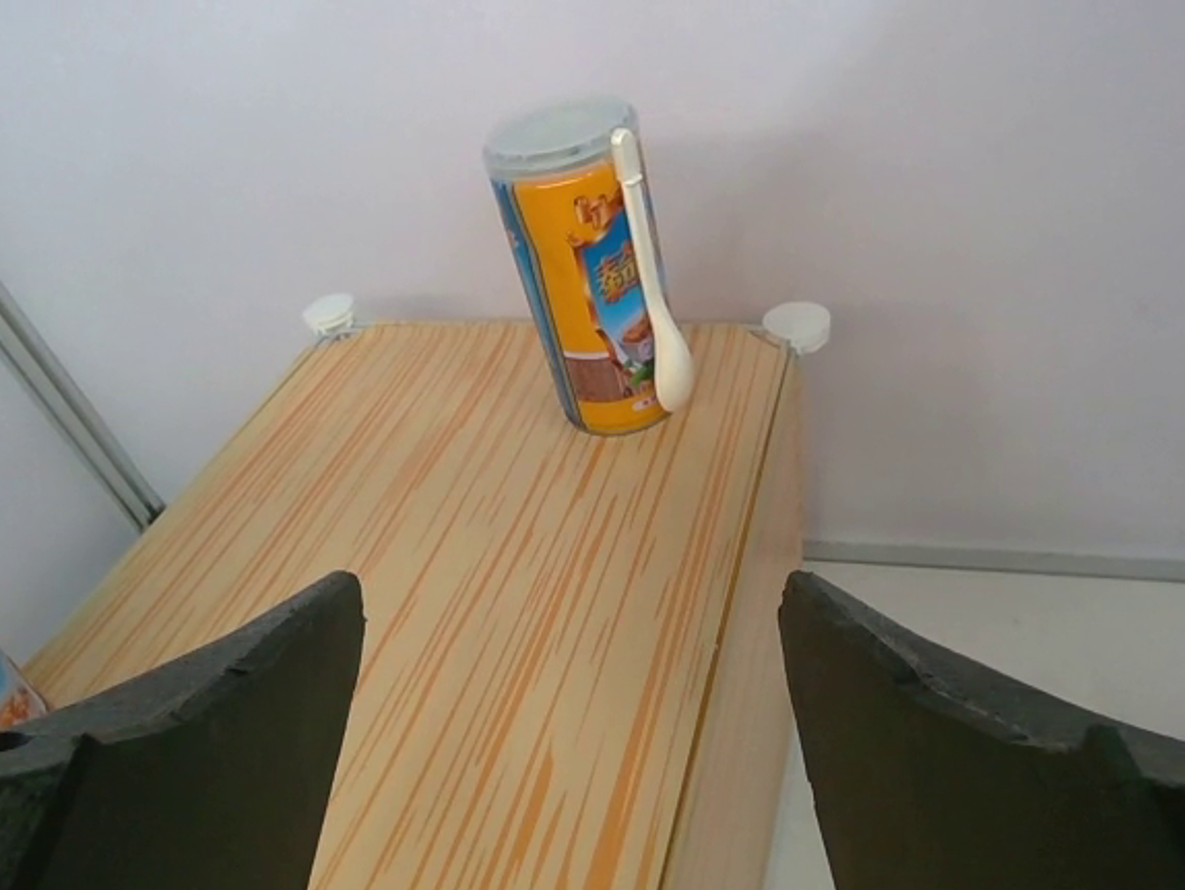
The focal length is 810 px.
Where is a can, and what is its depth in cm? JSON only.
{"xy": [548, 155], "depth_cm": 31.7}
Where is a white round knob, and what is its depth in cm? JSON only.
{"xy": [802, 325], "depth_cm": 43.7}
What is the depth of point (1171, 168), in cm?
46.6
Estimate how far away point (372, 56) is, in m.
0.53
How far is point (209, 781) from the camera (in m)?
0.09
